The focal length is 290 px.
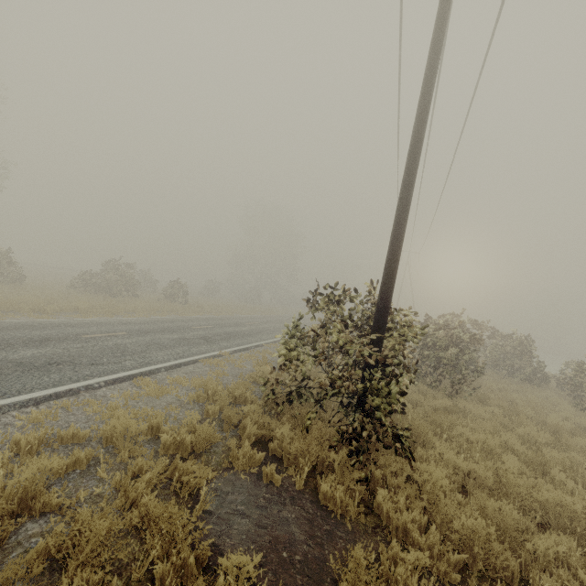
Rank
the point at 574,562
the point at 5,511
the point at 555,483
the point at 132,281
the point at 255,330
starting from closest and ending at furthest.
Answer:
1. the point at 5,511
2. the point at 574,562
3. the point at 555,483
4. the point at 255,330
5. the point at 132,281

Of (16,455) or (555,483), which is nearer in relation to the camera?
(16,455)

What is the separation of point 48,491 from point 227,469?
2.54 m

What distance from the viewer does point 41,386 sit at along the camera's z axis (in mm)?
6258

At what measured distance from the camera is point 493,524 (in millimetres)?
4332

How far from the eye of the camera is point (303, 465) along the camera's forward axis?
5359 millimetres

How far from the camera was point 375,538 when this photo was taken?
419cm

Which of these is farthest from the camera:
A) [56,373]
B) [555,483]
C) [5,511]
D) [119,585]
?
[56,373]

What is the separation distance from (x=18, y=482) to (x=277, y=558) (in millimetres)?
3193

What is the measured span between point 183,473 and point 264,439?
86.2 inches

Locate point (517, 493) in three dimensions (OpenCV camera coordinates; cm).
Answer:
(417, 373, 544)

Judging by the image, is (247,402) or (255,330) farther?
(255,330)

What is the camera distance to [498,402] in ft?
35.1

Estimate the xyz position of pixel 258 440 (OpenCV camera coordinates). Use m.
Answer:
(-0.74, 3.17, 6.27)

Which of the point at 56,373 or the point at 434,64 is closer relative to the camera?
the point at 434,64

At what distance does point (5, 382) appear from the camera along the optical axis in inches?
240

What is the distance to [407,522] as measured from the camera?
14.1 feet

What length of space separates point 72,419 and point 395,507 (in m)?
5.90

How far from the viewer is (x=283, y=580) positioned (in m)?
3.36

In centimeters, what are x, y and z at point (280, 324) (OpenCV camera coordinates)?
(-103, 264, 2447)
